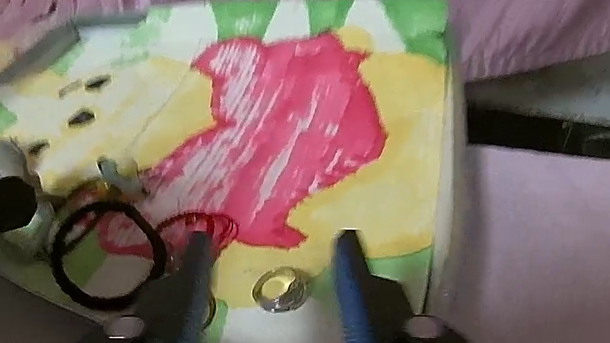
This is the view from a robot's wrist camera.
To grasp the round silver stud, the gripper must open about 23 millimetres.
